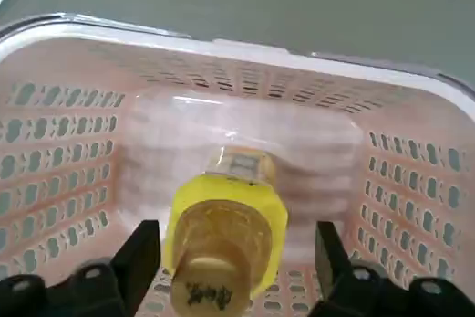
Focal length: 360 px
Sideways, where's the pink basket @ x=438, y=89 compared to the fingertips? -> Right by 9.9 centimetres.
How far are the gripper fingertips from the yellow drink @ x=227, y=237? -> 1.1 centimetres.
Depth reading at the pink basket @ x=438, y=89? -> 17.7 centimetres.
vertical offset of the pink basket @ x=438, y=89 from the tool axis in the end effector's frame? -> Up by 6.2 centimetres.
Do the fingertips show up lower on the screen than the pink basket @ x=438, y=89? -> Yes.
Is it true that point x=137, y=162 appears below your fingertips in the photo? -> No.
